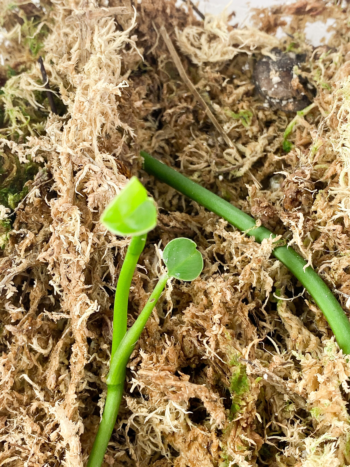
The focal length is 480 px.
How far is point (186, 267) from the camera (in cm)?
10.5
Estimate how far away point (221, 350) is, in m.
0.119
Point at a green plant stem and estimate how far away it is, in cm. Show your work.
Position in the image: (125, 289)
Endpoints: (110, 358), (136, 236)
Span in pixels = √((136 - 110)² + (358 - 236)²) = 125 px
Real span ≈ 2.7 cm
Depth = focal length · real span / span in pixels = 480 · 2.7 / 125 = 10.4 cm
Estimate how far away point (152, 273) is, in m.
0.134
